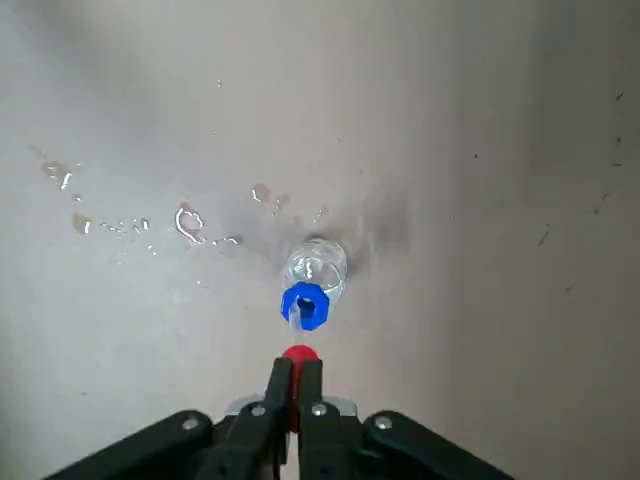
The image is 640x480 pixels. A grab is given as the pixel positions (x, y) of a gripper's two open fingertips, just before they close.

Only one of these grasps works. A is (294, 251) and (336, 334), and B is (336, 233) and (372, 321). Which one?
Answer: A

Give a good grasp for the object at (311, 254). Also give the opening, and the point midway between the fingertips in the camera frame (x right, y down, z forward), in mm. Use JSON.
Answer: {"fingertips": [[275, 278], [346, 303]], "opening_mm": 58, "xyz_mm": [-8, 38, 300]}

